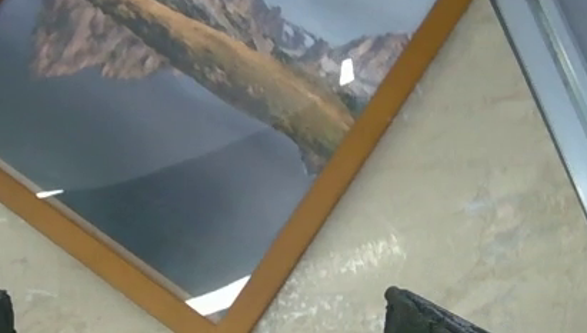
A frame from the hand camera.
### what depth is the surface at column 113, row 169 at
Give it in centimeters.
44.5 centimeters.

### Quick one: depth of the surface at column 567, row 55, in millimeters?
484 millimeters.

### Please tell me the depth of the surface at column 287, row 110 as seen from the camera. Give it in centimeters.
46.3 centimeters.

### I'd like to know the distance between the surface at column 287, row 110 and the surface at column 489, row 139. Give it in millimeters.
142 millimeters.

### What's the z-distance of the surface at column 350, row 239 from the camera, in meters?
0.440 meters.

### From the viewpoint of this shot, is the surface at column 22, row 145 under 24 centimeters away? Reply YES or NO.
NO.

